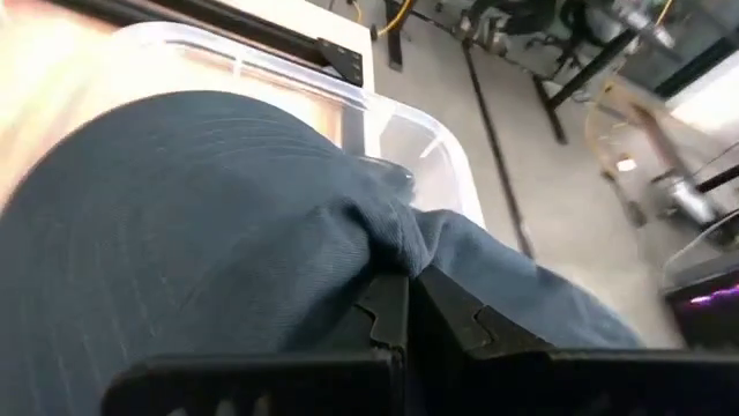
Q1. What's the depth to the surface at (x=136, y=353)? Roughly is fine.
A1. The depth of the surface at (x=136, y=353) is 0.09m.

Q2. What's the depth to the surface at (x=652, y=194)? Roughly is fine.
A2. The depth of the surface at (x=652, y=194) is 2.89m.

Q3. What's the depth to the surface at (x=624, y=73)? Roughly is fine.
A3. The depth of the surface at (x=624, y=73) is 4.13m.

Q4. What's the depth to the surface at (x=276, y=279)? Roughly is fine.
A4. The depth of the surface at (x=276, y=279) is 0.09m.

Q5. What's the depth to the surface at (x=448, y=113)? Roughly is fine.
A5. The depth of the surface at (x=448, y=113) is 2.19m.

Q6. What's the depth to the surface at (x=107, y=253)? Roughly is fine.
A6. The depth of the surface at (x=107, y=253) is 0.10m.

